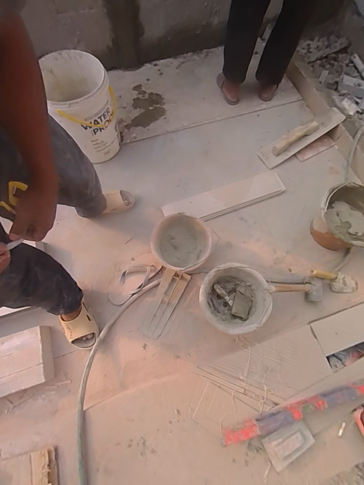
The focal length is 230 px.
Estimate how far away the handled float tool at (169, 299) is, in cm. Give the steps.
Edge pixels: (179, 272), (146, 336)
Real span across the line of sight ~ 30.3 cm
Span in pixels = sqrt((179 - 146)**2 + (336 - 272)**2) = 72 px
Depth = focal length * real span / span in pixels = 230 * 30.3 / 72 = 96.8 cm
